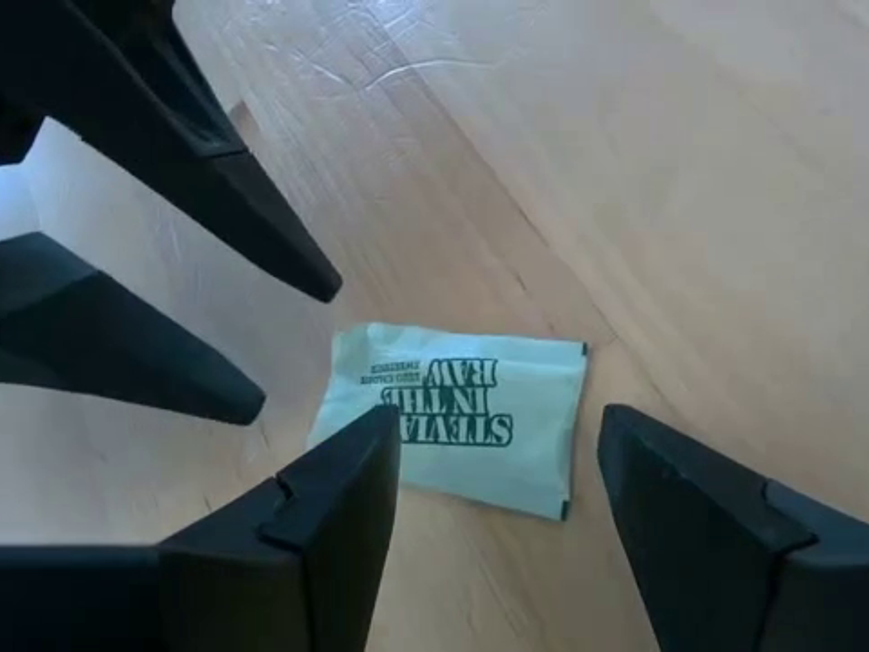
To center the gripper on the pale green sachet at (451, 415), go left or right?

Left

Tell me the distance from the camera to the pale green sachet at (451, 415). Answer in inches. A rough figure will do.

5 in

